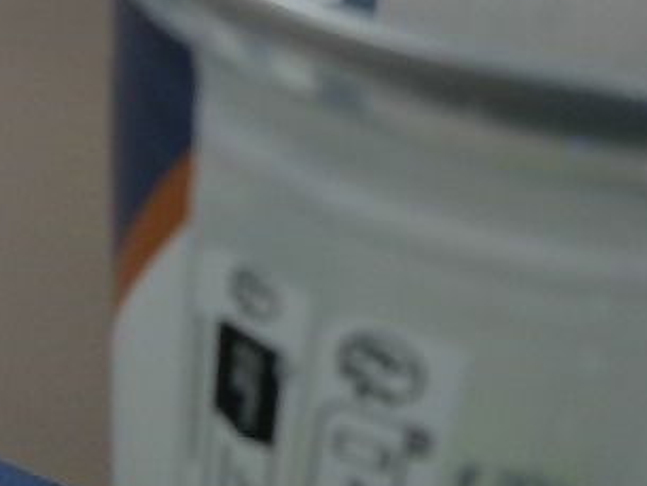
Distance from point (79, 455) to point (395, 296) in millimetres? Roughly is fine.
approx. 221 millimetres
Which object has the greater depth, point (18, 96) or point (264, 438)?
point (18, 96)
What's the camera depth reading for point (539, 402) in millimetres? Roughly is fine.
approx. 113 millimetres
Let me know the depth of point (79, 455). I need it in millimetres. Roughly is fine.
approx. 303 millimetres
What distance separates point (18, 96) from point (512, 342) in millimetres? Roughly is fine.
approx. 414 millimetres
